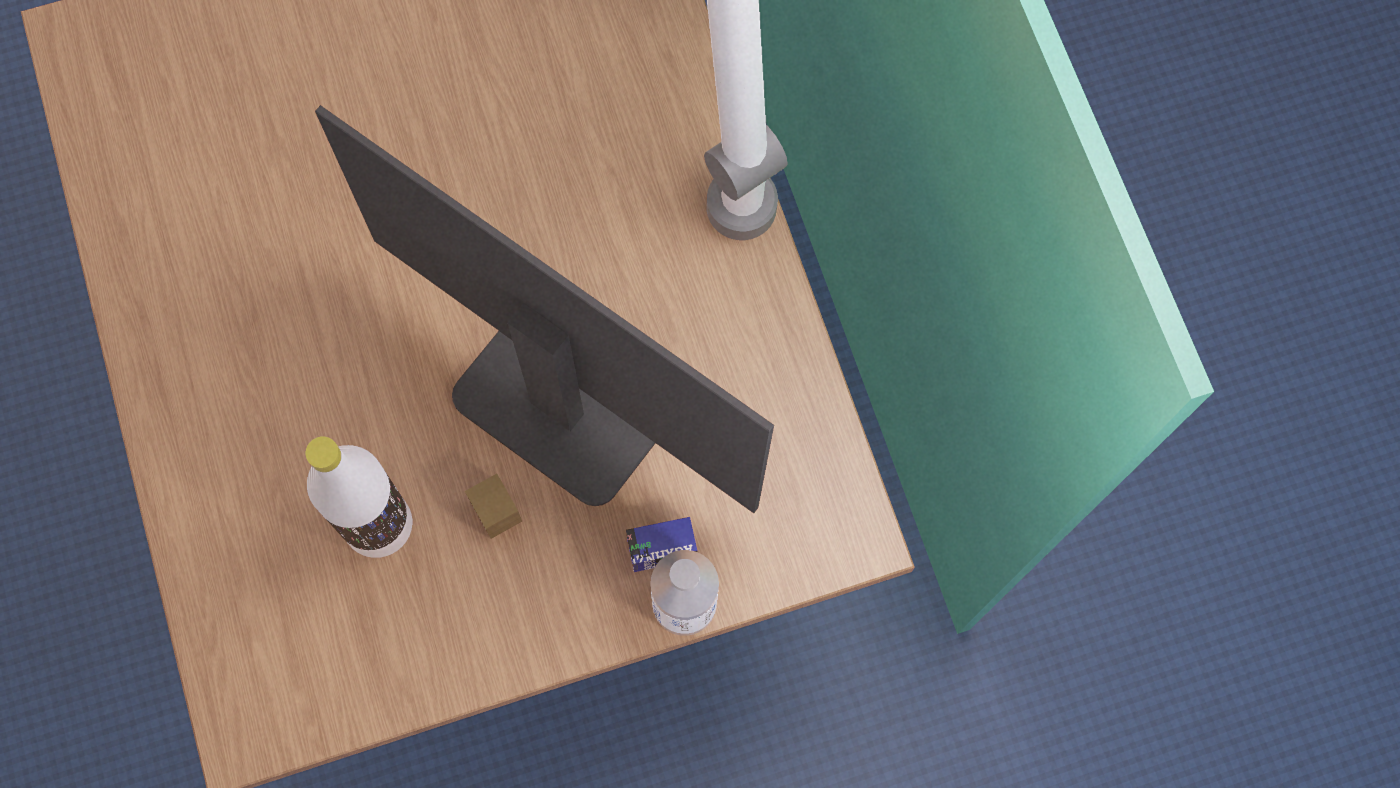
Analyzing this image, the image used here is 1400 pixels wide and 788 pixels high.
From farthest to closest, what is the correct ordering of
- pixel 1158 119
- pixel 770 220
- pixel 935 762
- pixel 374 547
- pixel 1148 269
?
pixel 1158 119
pixel 935 762
pixel 770 220
pixel 374 547
pixel 1148 269

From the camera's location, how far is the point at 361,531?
172.0cm

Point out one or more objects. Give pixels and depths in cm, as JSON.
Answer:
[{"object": "block", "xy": [493, 506], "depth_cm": 180.8}, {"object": "box", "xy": [659, 542], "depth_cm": 180.2}]

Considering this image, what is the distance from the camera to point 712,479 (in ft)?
5.74

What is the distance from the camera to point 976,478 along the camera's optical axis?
2166 mm

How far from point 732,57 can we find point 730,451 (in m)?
0.38

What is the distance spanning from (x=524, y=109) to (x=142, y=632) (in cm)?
109.2

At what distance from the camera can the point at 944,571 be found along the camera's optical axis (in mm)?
2523

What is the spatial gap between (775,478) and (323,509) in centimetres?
50.0

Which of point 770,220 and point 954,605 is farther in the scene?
point 954,605

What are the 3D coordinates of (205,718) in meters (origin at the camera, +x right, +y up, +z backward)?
(-0.522, -0.343, -1.791)

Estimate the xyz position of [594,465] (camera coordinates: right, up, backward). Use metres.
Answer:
(-0.116, -0.079, -1.866)

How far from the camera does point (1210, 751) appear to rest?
2.52m

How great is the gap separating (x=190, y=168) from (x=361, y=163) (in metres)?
0.47

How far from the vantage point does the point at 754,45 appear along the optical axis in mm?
1617

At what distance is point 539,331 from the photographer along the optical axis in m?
1.62

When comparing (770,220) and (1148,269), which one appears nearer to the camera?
(1148,269)

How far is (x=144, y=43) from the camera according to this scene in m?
2.02
